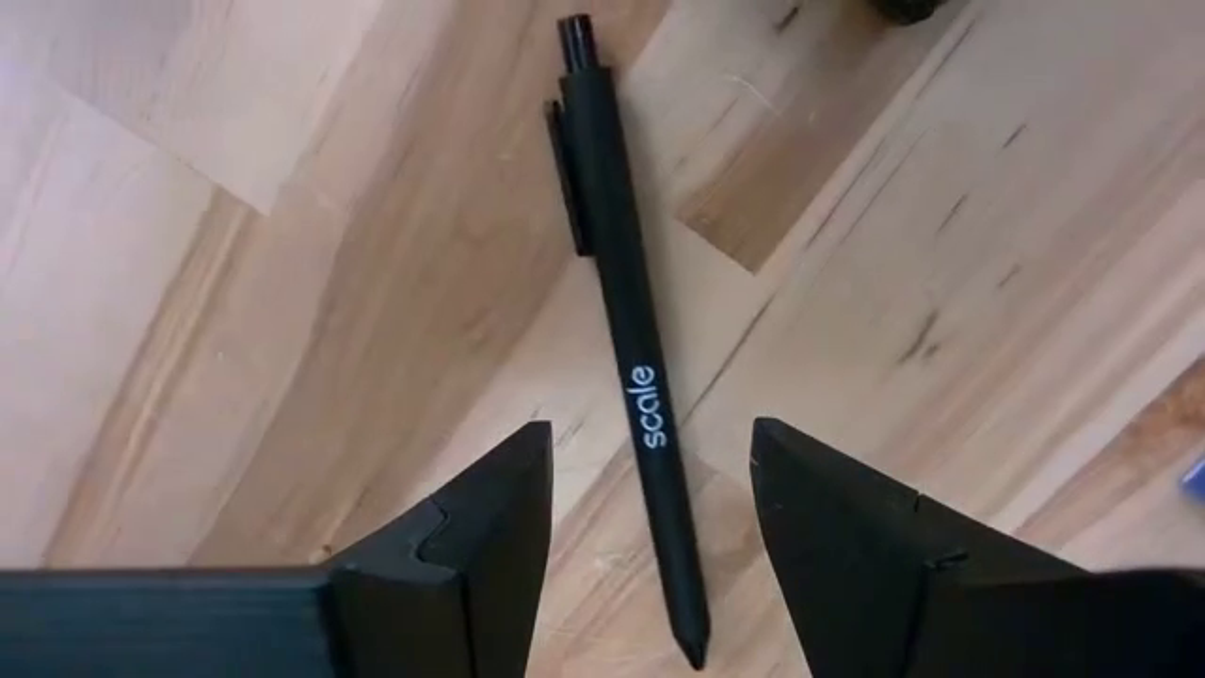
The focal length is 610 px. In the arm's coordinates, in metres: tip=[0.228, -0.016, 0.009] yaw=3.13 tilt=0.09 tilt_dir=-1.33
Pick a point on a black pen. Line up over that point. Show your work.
Black pen: at (622, 322)
Spot straight below the gripper: (658, 412)
Gap right in the image ~ -0.007 m
Gap up in the image ~ 0.019 m
Image right, in the arm's axes = (cos(yaw), sin(yaw)) = (cos(3.13), sin(3.13)) = (-1.000, 0.012)
Image up, in the arm's axes = (-sin(yaw), cos(yaw)) = (-0.012, -1.000)
Move = gap right * image right + gap up * image up = -0.007 * (-1.000, 0.012) + 0.019 * (-0.012, -1.000) = (0.007, -0.019) m
New position = tip + move = (0.228, -0.016) + (0.007, -0.019) = (0.235, -0.035) m
Distance to move = sqrt(0.007**2 + (-0.019)**2) = 0.02025 m
Lined up before the move (within 0.02 m)? 0.02025 >= 0.02, so no
